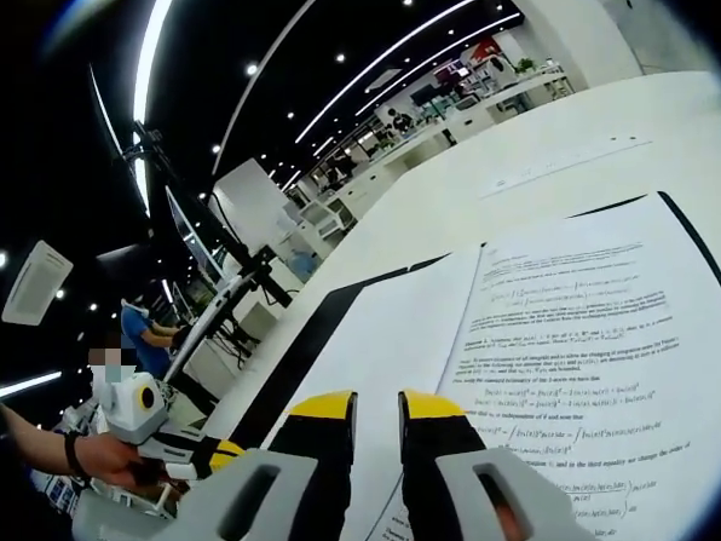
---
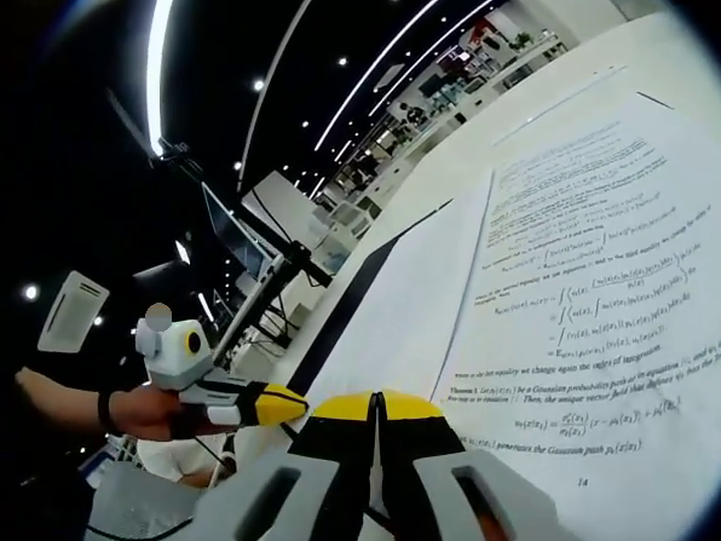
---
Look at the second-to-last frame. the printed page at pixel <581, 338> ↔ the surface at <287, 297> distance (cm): 64.7
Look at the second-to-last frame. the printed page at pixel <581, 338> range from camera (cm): 9.2
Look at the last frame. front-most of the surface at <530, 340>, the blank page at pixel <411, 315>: surface at <530, 340>
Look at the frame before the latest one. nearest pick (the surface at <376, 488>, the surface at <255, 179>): surface at <376, 488>
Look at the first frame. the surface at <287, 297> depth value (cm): 65.9
